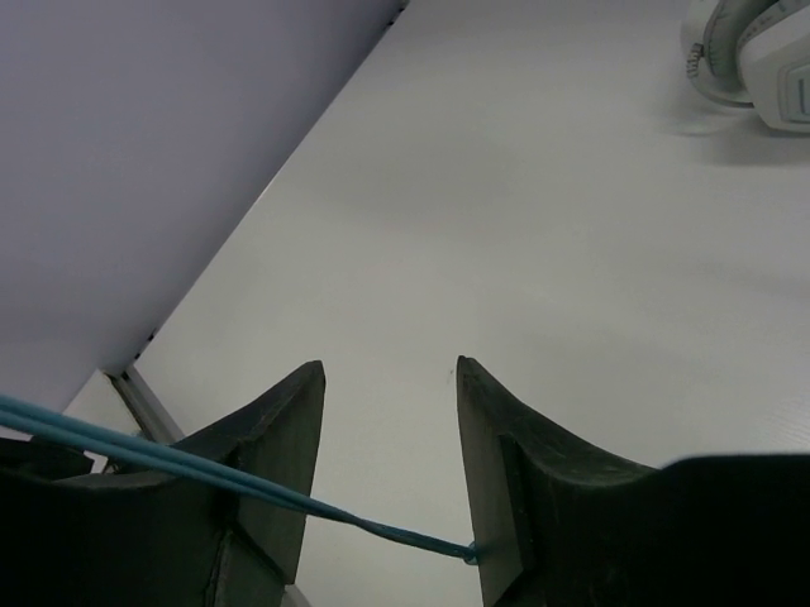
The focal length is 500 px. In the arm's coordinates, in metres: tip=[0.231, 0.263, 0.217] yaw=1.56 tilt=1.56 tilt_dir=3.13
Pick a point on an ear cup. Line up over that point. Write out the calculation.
Ear cup: pixel (727, 32)
Going straight down, the gripper lands at: (580, 529)
Error right in the image ≈ 0.178 m
Error up in the image ≈ 0.256 m
Image right, in the arm's axes = (cos(yaw), sin(yaw)) = (cos(1.56), sin(1.56)) = (0.011, 1.000)
Image up, in the arm's axes = (-sin(yaw), cos(yaw)) = (-1.000, 0.011)
Move = error right × image right + error up × image up = 0.178 × (0.011, 1.000) + 0.256 × (-1.000, 0.011) = (-0.254, 0.181) m
Target = tip + move = (0.231, 0.263) + (-0.254, 0.181) = (-0.023, 0.444) m
Distance to move = √((-0.254)² + 0.181²) = 0.312 m
Lined up already (within 0.02 m)? 0.312 ≥ 0.02, so no
